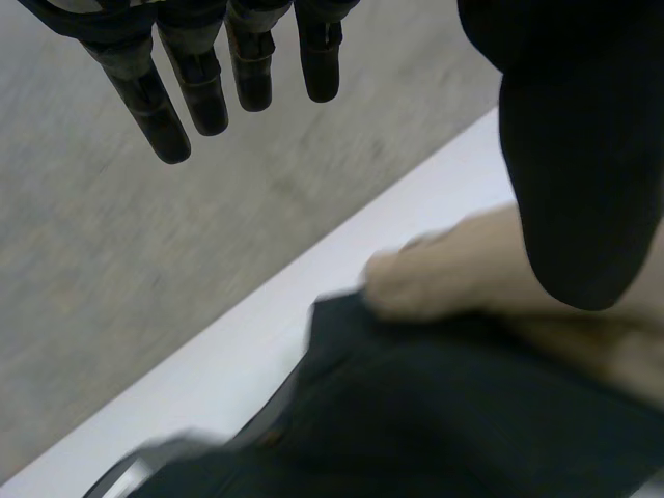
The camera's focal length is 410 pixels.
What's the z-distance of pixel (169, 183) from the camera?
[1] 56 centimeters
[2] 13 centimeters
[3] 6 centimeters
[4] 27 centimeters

1

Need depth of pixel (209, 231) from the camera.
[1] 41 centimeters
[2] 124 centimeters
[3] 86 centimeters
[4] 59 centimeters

4

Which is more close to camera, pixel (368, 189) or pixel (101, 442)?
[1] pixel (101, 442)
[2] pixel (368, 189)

1

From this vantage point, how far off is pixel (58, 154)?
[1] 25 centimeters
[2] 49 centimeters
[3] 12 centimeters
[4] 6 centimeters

2

